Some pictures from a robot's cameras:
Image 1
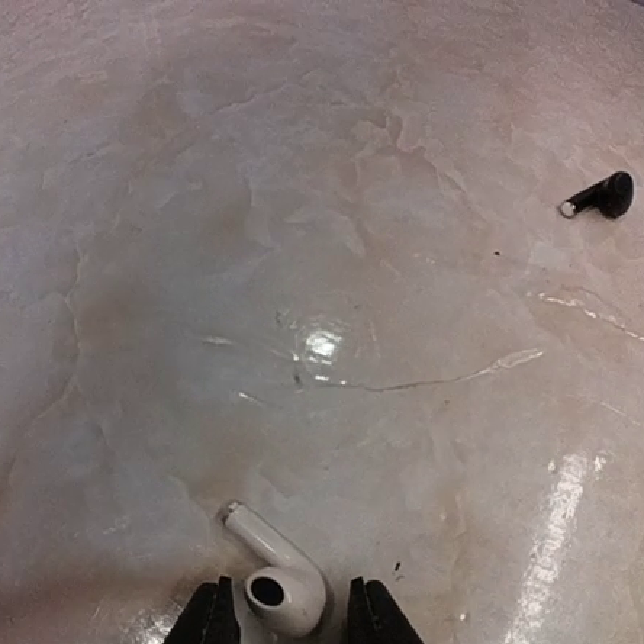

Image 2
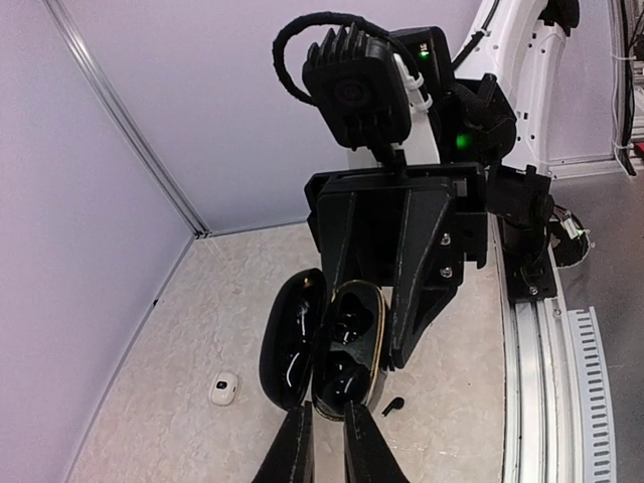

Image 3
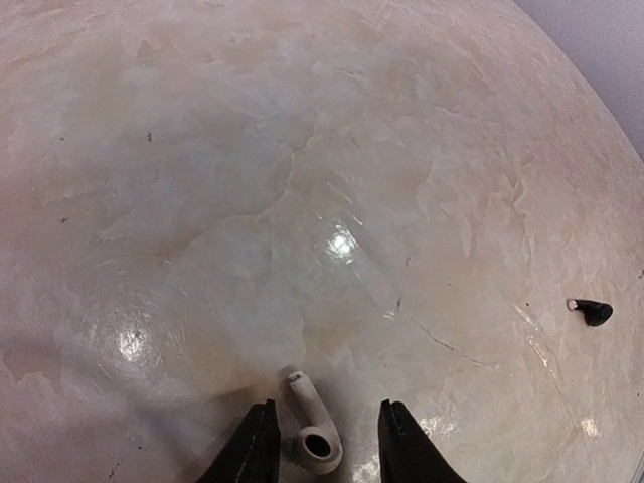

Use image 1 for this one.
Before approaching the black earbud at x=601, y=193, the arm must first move 0.114 m to the right and 0.069 m up.
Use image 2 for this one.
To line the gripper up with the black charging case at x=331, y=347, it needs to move 0.002 m to the right.
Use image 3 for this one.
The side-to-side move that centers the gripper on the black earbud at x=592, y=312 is 0.153 m to the right.
